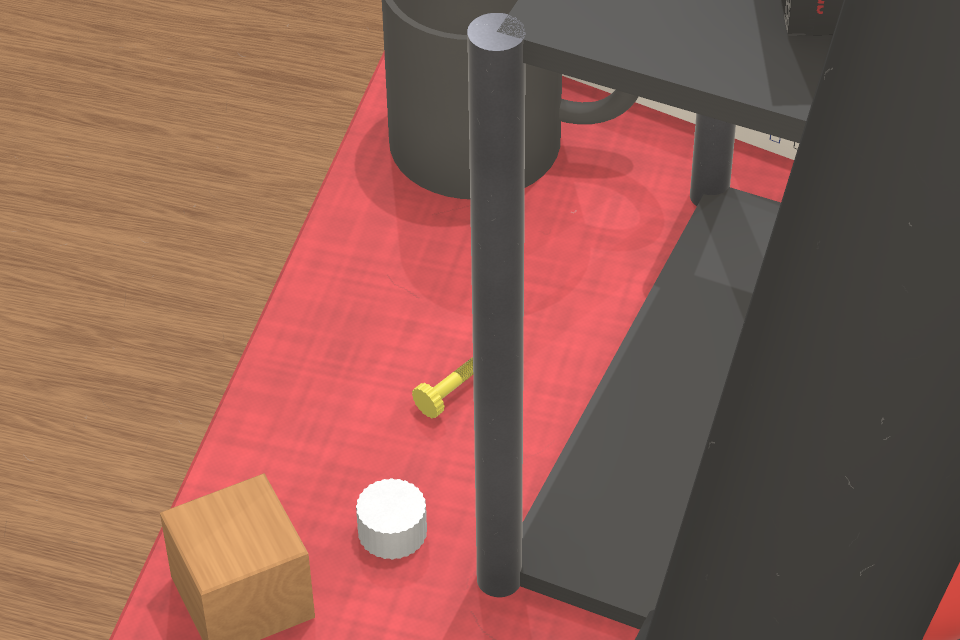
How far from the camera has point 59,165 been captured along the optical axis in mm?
2180

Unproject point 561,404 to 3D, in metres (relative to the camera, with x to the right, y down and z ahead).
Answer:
(0.033, 0.034, 0.943)

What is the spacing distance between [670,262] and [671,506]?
0.13 metres

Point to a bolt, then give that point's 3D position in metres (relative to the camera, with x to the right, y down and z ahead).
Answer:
[435, 394], at (-0.018, 0.030, 0.930)

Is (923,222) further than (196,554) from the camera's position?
No

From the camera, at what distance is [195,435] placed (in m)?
1.96

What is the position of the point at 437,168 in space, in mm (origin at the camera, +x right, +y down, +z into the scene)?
(-18, -66, 1014)

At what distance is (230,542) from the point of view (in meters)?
0.85

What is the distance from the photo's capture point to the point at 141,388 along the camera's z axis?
1993 mm

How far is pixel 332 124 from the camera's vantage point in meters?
2.21

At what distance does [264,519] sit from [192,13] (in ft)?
5.03

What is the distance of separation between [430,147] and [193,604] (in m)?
0.25

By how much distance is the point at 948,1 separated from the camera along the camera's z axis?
0.39m

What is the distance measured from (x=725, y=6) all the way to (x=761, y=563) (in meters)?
0.23

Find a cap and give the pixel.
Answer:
(391, 518)

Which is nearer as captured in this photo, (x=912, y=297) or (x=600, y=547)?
(x=912, y=297)

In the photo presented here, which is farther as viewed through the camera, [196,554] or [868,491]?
[196,554]

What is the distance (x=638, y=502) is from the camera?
898 millimetres

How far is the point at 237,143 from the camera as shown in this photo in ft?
7.21
